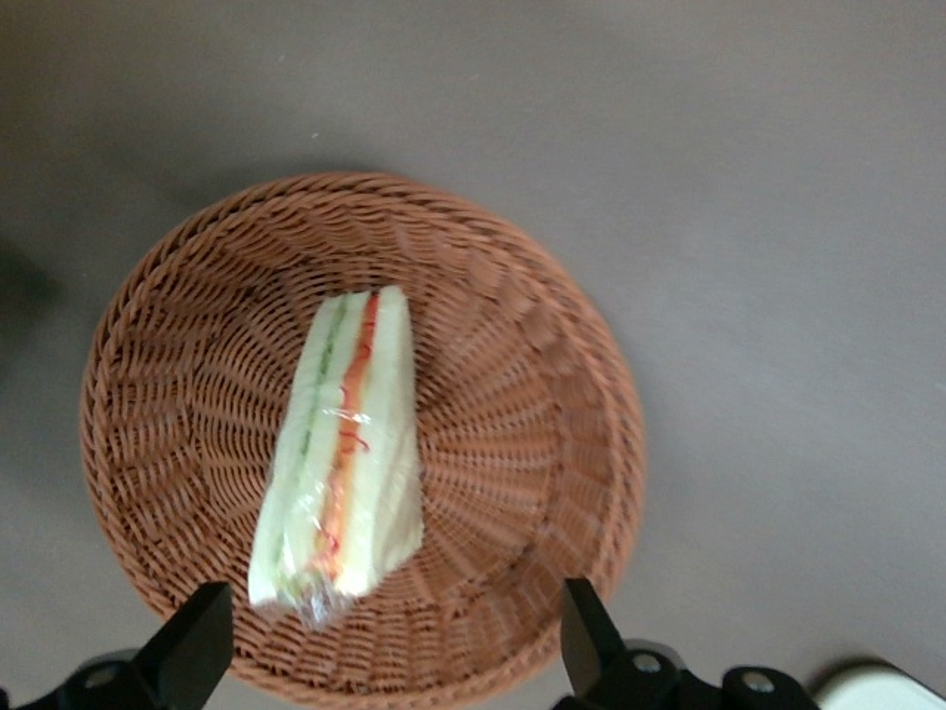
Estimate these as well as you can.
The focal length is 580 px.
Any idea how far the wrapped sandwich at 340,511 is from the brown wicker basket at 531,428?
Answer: About 125 mm
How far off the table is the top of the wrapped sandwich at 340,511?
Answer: About 127 mm
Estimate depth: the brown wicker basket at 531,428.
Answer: About 323 mm
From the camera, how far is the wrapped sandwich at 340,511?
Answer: About 235 mm
